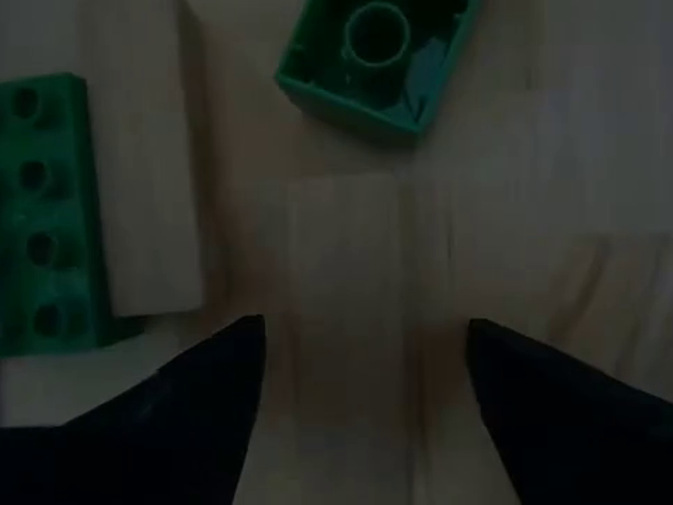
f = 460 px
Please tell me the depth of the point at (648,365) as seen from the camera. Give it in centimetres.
Looks like 10.2 centimetres.

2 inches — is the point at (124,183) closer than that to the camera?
No.

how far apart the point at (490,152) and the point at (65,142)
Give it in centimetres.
Best guess: 9.5 centimetres.

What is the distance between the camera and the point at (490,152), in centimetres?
The point at (490,152) sits about 10.5 centimetres away.

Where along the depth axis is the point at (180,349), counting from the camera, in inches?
Roughly 4.6 inches.

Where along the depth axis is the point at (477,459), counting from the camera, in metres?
Estimated at 0.108 metres.

